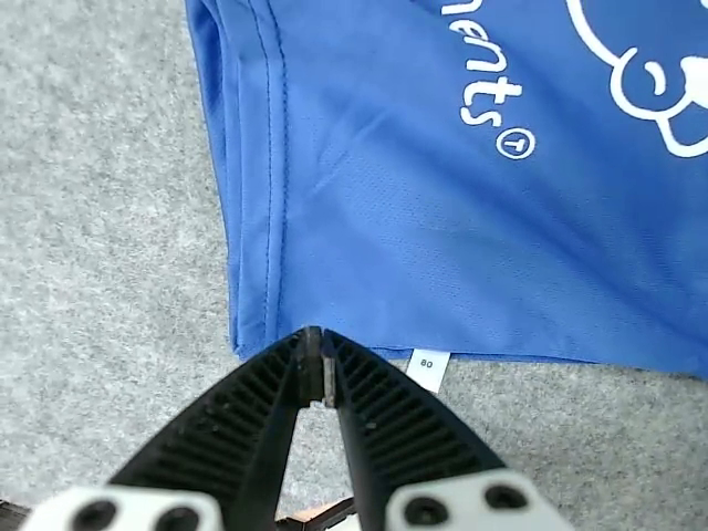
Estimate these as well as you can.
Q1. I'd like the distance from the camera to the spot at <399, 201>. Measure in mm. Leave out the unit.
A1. 189

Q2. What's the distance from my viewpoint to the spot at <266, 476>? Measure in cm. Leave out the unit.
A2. 9.2

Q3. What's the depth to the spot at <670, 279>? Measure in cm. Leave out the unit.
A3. 19.1

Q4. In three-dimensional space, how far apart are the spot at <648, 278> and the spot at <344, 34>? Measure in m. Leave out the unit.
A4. 0.144

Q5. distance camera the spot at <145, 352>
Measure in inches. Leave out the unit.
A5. 8.5

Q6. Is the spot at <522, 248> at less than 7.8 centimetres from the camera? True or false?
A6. False.

